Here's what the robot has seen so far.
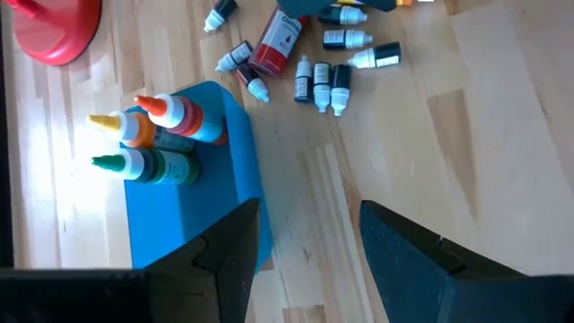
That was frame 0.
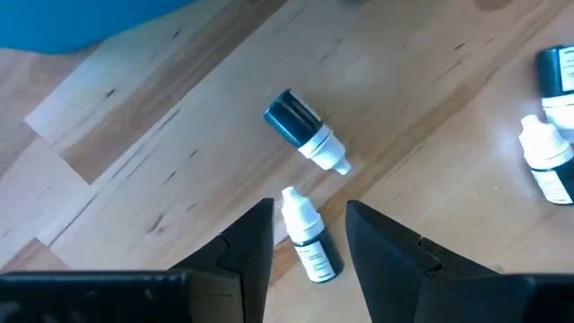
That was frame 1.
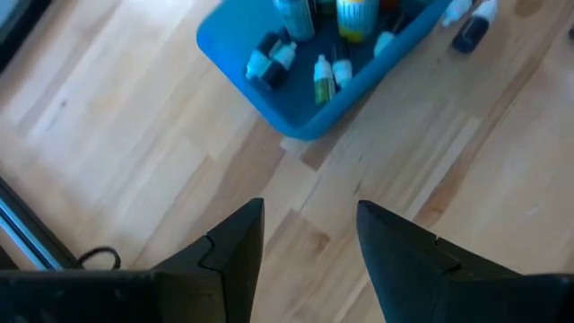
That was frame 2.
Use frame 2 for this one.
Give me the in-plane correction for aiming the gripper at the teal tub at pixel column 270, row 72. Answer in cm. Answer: 2.8cm left; 4.4cm up
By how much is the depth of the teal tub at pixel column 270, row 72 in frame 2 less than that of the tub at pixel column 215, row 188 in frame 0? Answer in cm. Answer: 6.9cm
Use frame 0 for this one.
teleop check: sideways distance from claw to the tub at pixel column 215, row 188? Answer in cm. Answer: 9.5cm left
